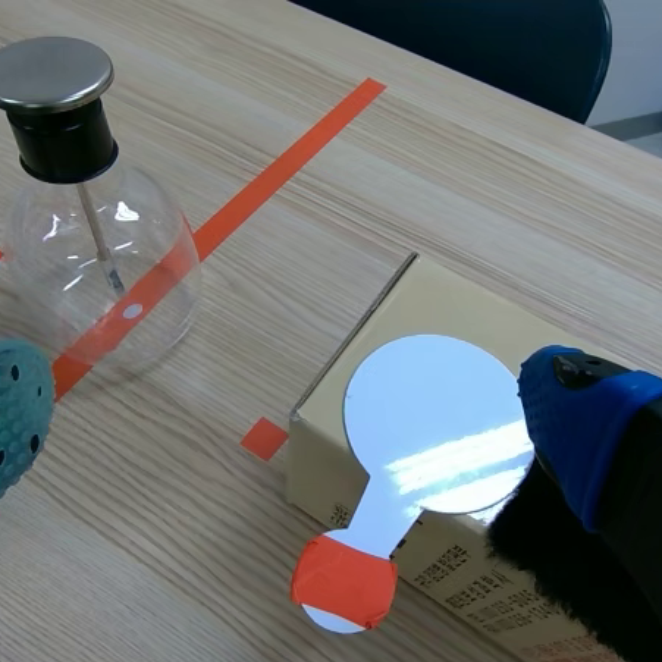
[request] 4.7 centimeters of clearance, enough for the red-taped handle seen at (345,580)?
[reply] Yes.
[request] How far back from the lens is the red-taped handle seen at (345,580) (cm)? Roughly is fine.
[reply] About 17 centimeters.
[request] length the red-taped handle seen at (345,580) please
Report lengths in cm. Roughly is fine.
[reply] About 3 centimeters.
